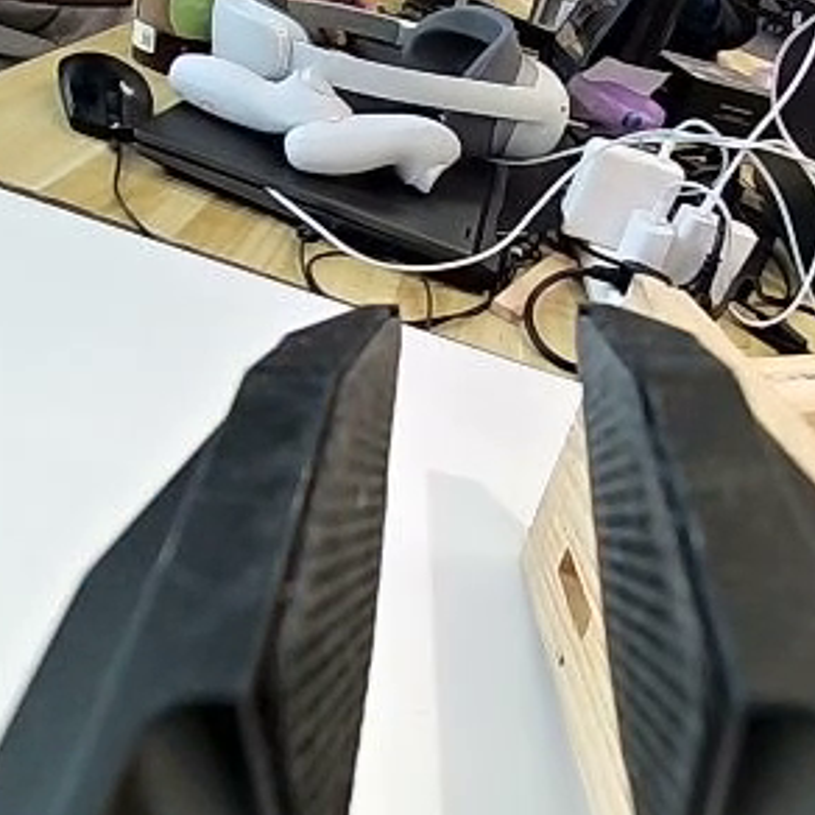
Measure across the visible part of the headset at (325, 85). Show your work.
Physical size ≈ 32.3 cm
Edges: (171, 68), (568, 113)
Size in pixels = √((568 - 171)² + (113 - 68)²) = 400 px
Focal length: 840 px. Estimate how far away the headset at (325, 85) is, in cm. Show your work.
Distance from the camera = focal length × physical size / size in pixels = 840 × 32.3 / 400 = 67.8 cm
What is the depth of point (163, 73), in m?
0.790
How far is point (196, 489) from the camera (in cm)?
6.4
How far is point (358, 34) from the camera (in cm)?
84.5
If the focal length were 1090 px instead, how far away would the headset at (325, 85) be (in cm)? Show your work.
Distance from the camera = focal length × physical size / size in pixels = 1090 × 32.3 / 400 = 88.0 cm
